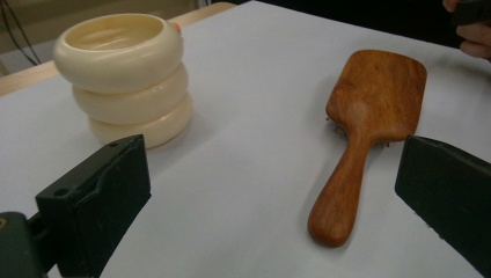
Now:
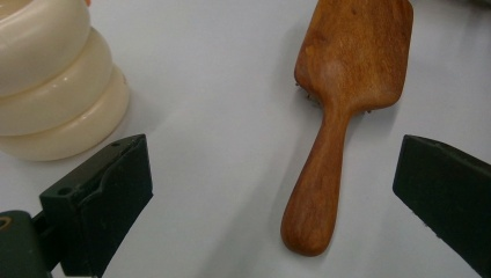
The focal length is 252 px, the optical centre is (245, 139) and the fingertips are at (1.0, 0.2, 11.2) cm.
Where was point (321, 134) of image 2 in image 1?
[345, 154]
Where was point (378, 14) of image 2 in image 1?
[396, 71]
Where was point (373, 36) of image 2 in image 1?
[392, 86]
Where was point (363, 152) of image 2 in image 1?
[380, 177]
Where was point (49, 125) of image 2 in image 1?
[138, 120]
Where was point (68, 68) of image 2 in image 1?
[164, 81]
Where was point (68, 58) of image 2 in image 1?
[167, 74]
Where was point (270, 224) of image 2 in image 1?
[298, 221]
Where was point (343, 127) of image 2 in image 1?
[364, 151]
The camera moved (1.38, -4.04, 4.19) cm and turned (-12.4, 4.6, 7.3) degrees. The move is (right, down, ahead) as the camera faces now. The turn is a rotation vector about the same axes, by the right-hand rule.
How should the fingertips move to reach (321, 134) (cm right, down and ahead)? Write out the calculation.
In image 1: (345, 154)
Lens distortion: small
Corrected for the turn = (345, 154) rotated by (12.4, -4.6, -7.3) degrees = (321, 88)
Shift in y = 88 − 134 = -46 px
Pixels from centre = 88 − 139 = -51 px
Depth = (focal length × move down − pixels from centre × move ahead) ÷ shift = (252 × (-4.04) − (-51) × 4.19) ÷ (-46) = (-1018.08 − (-213.69)) ÷ (-46) = -804.39 ÷ (-46) = 17.5 cm
Right of the camera = (x − centre x) × depth ÷ focal length = (321 − 245) × 17.5 ÷ 252 = 5.3 cm
Down from the camera = (y − centre y) × depth ÷ focal length = (134 − 139) × 17.5 ÷ 252 = -0.3 cm
From the fingertips = (right, down, depth) − fingertips = (5.3, -0.3, 17.5) − (1.0, 0.2, 11.2) = (4.3, -0.5, 6.3) cm
Would closing now pinch that exact spot? no
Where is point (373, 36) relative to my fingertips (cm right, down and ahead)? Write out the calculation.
In image 1: (392, 86)
Lens distortion: small
Corrected for the turn = (392, 86) rotated by (12.4, -4.6, -7.3) degrees = (365, 11)
Shift in y = 11 − 36 = -25 px
Pixels from centre = 11 − 139 = -128 px
Depth = (focal length × move down − pixels from centre × move ahead) ÷ shift = (252 × (-4.04) − (-128) × 4.19) ÷ (-25) = (-1018.08 − (-536.32)) ÷ (-25) = -481.76 ÷ (-25) = 19.3 cm
Right of the camera = (x − centre x) × depth ÷ focal length = (373 − 245) × 19.3 ÷ 252 = 9.8 cm
Down from the camera = (y − centre y) × depth ÷ focal length = (36 − 139) × 19.3 ÷ 252 = -7.9 cm
From the fingertips = (right, down, depth) − fingertips = (9.8, -7.9, 19.3) − (1.0, 0.2, 11.2) = (8.8, -8.1, 8.1) cm
Would closing now pinch that exact spot? no
